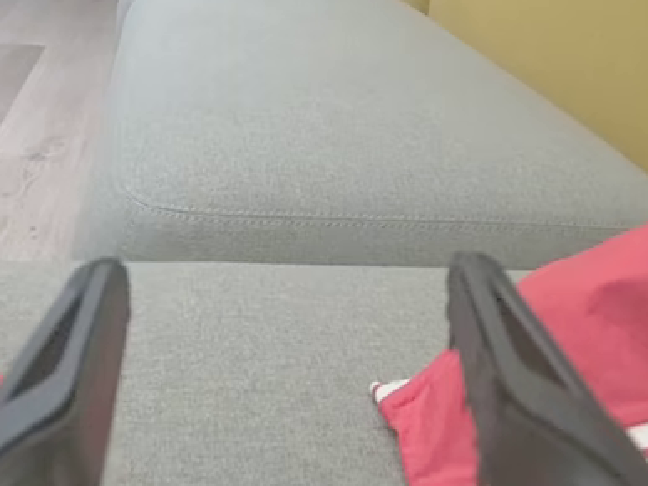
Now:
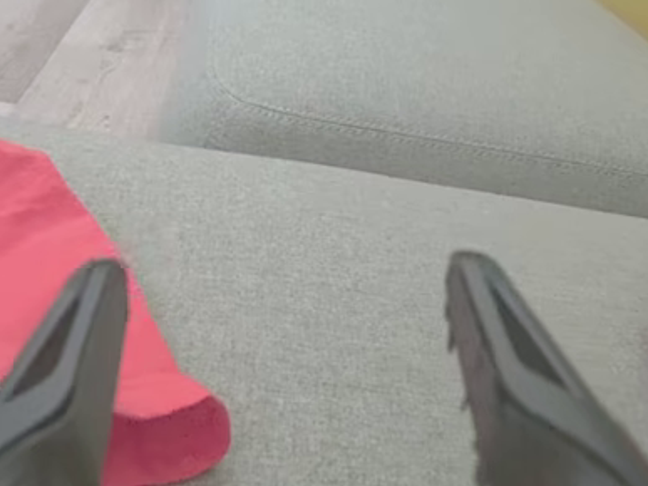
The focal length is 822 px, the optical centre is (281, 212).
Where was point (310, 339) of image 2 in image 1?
[208, 448]
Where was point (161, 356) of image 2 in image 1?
out of view
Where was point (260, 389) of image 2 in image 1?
out of view
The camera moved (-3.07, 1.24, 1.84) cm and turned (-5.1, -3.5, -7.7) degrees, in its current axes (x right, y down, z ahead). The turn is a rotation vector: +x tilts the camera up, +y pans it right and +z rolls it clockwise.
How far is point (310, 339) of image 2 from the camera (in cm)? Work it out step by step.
In image 1: (208, 448)
Lens distortion: small
With the camera's turn undone = (208, 448) rotated by (5.1, 3.5, 7.7) degrees = (234, 362)
Disparity in x = 234 - 310 = -76 px
Pixels from centre = 234 - 281 = -47 px
Depth = (focal length × move right - pixels from centre × move ahead) / disparity = (822 × (-3.07) - (-47) × 1.84) / (-76) = (-2523.54 - (-86.48)) / (-76) = -2437.06 / (-76) = 32.1 cm
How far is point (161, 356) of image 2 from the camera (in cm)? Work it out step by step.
In image 1: out of view, so can't triangulate
Depth ≈ 28.6 cm
